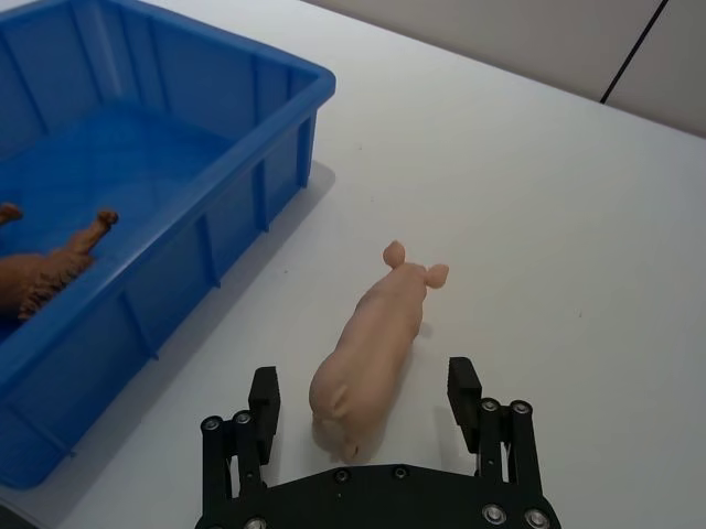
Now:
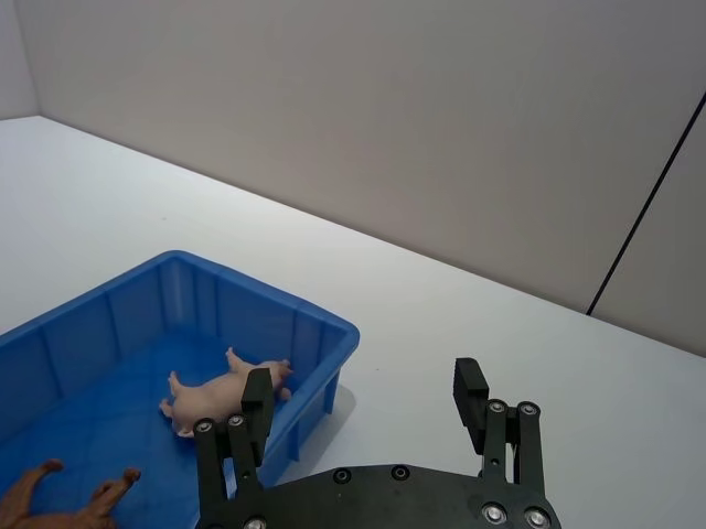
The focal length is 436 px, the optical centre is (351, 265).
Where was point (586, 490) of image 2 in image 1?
[588, 259]
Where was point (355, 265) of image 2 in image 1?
[333, 47]
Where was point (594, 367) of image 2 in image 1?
[604, 149]
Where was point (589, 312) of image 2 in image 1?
[603, 99]
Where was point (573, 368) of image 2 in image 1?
[581, 150]
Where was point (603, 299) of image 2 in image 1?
[621, 83]
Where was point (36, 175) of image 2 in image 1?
out of view
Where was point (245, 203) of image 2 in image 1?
out of view
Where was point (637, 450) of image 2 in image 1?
[645, 224]
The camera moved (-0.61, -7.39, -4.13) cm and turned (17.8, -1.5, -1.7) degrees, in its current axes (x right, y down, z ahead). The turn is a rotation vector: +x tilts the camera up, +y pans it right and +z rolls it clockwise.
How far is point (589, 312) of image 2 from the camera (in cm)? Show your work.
Match in image 1: (603, 99)
Lens distortion: small
Without the rotation = (603, 99) rotated by (-17.8, 1.5, 1.7) degrees = (605, 248)
Parallax in y = 248 - 312 = -64 px
Pixels from centre = 248 - 265 = -17 px
Depth = (focal length * move down - pixels from centre * move ahead) / parallax = (436 * (-7.39) - (-17) * (-4.13)) / (-64) = (-3222.04 - 70.21) / (-64) = -3292.25 / (-64) = 51.4 cm
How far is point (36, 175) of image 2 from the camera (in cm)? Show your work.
Match in image 1: out of view, so can't triangulate
Depth ~ 58.5 cm
